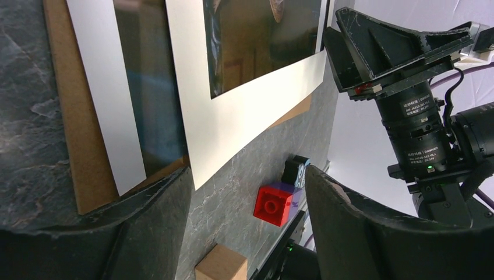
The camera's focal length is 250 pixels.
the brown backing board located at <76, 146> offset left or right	6 cm to the left
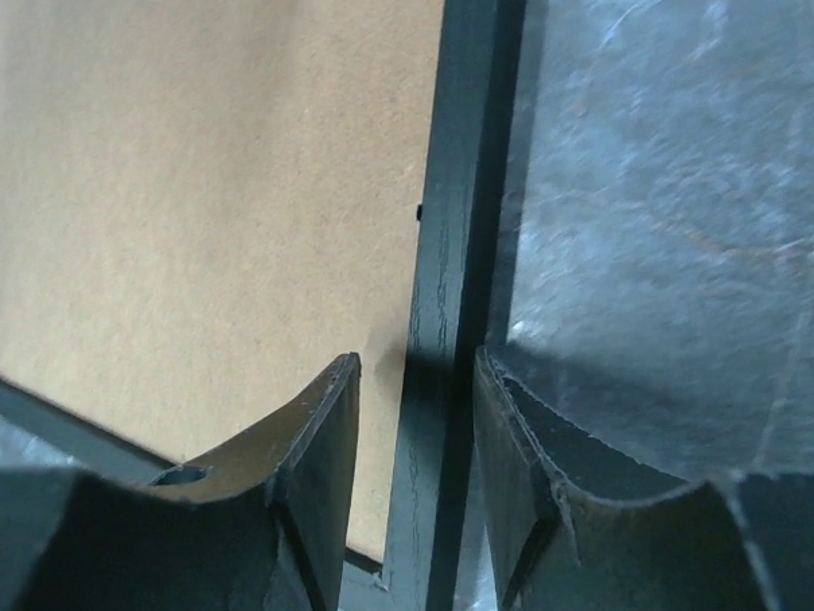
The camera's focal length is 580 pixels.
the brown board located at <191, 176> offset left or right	8 cm to the left
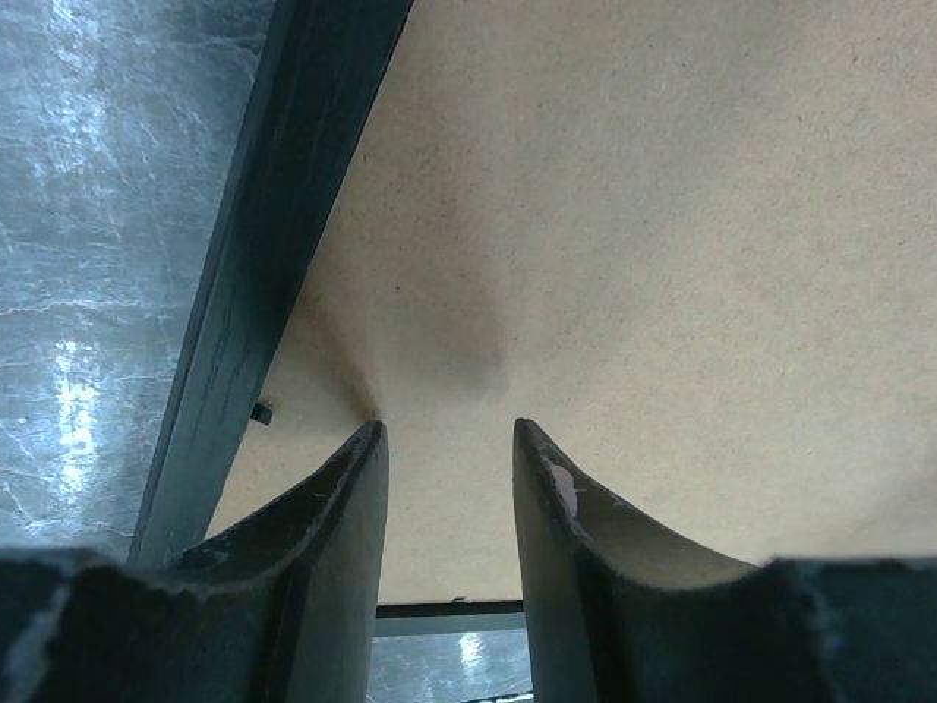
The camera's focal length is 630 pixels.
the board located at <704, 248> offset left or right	6 cm to the right
